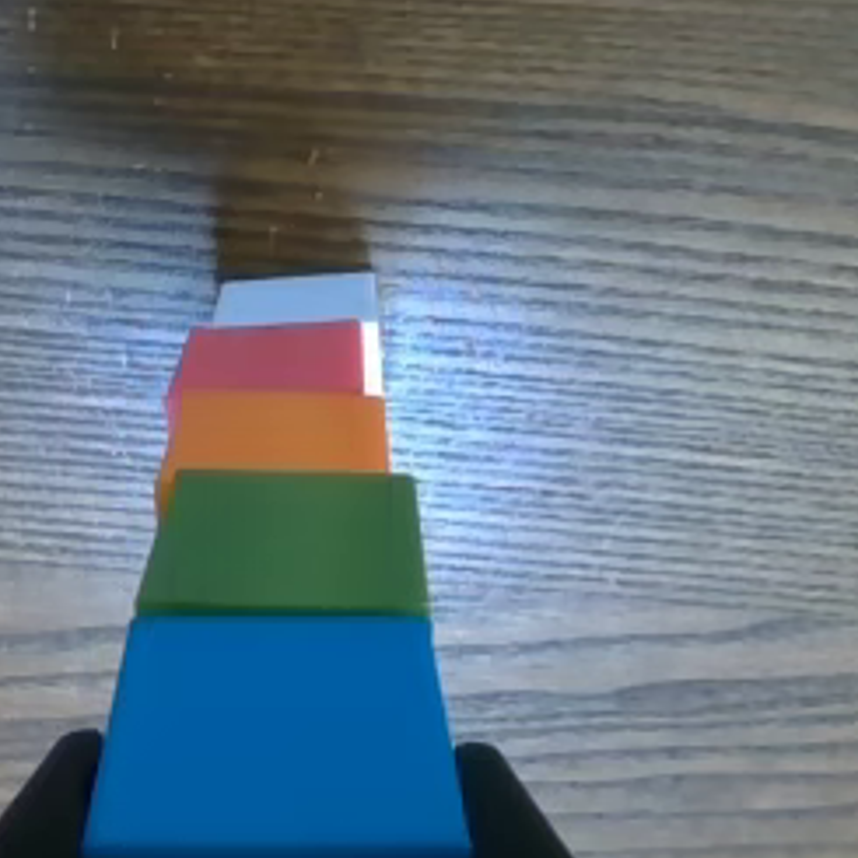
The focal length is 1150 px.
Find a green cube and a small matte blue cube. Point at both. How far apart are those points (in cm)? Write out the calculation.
Green cube: pixel (274, 516), depth ≈ 11.0 cm
Small matte blue cube: pixel (274, 838), depth ≈ 7.6 cm
Offset in the image plane ≈ 2.0 cm
Depth offset = 11.0 - 7.6 = 3.4 cm
Distance = √(offset in the image plane² + depth offset²) = √(2.0² + 3.4²) = 3.9 cm
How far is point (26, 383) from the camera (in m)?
0.20
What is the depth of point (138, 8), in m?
0.18
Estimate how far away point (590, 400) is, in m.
0.20
